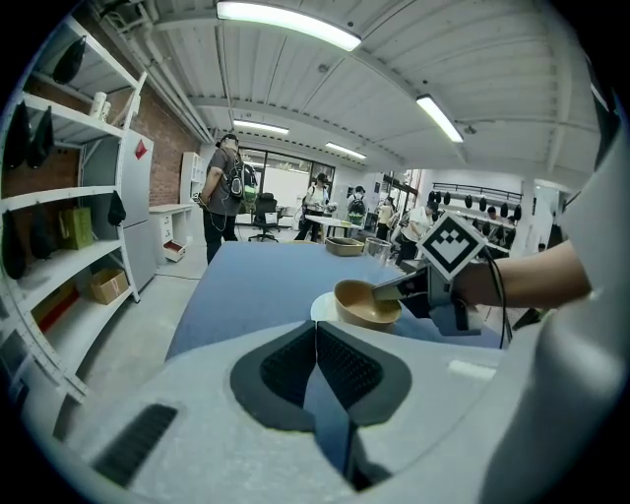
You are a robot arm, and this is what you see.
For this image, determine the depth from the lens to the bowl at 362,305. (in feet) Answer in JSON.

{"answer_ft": 0.9}

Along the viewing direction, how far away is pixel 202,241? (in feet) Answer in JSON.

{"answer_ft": 8.6}

